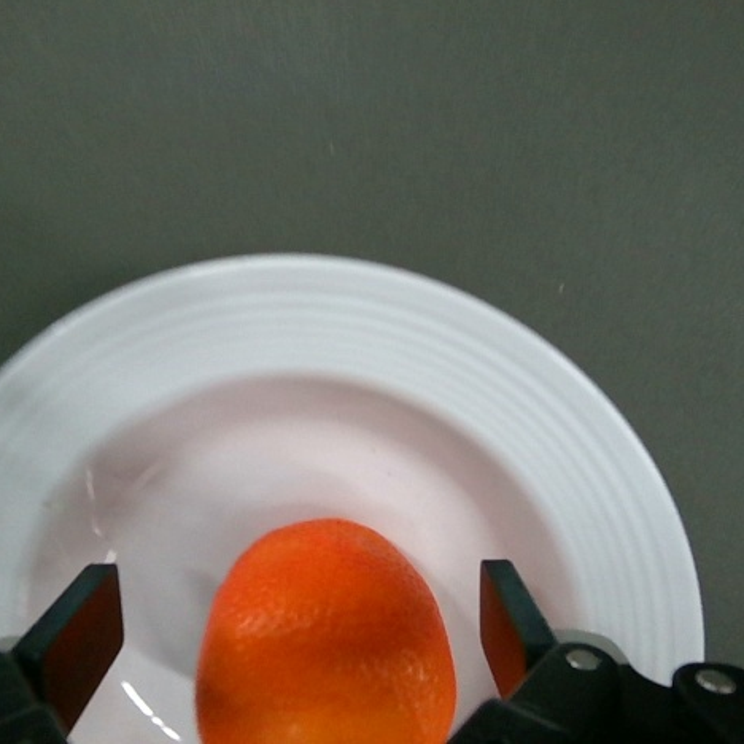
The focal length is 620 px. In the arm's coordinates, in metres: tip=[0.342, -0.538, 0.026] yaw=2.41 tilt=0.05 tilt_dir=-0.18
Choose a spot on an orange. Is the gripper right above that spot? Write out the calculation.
Orange: pixel (325, 633)
Spot straight below the gripper: (303, 602)
Offset right in the picture ≈ 0.008 m
Offset up in the picture ≈ 0.009 m (measured parallel to the ground, though from here the point appears below the landing spot)
Picture right, in the arm's axes = (cos(yaw), sin(yaw)) = (cos(2.41), sin(2.41)) = (-0.744, 0.668)
Picture up, in the arm's axes = (-sin(yaw), cos(yaw)) = (-0.668, -0.744)
Move = offset right · picture right + offset up · picture up = 0.008 · (-0.744, 0.668) + 0.009 · (-0.668, -0.744) = (-0.012, -0.001) m
Goal = tip + move = (0.342, -0.538) + (-0.012, -0.001) = (0.330, -0.539) m
Length of the move = √((-0.012)² + (-0.001)²) = 0.012 m
Lined up (within 0.02 m)? 0.012 < 0.02, so yes
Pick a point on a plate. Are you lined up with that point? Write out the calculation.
Plate: pixel (306, 323)
Spot straight below the gripper: (303, 602)
Offset right in the picture ≈ 0.002 m
Offset up in the picture ≈ 0.074 m
Picture right, in the arm's axes = (cos(yaw), sin(yaw)) = (cos(2.41), sin(2.41)) = (-0.744, 0.668)
Picture up, in the arm's axes = (-sin(yaw), cos(yaw)) = (-0.668, -0.744)
Move = offset right · picture right + offset up · picture up = 0.002 · (-0.744, 0.668) + 0.074 · (-0.668, -0.744) = (-0.051, -0.054) m
Goal = tip + move = (0.342, -0.538) + (-0.051, -0.054) = (0.291, -0.592) m
Length of the move = √((-0.051)² + (-0.054)²) = 0.074 m
Lined up (within 0.02 m)? 0.074 ≥ 0.02, so no
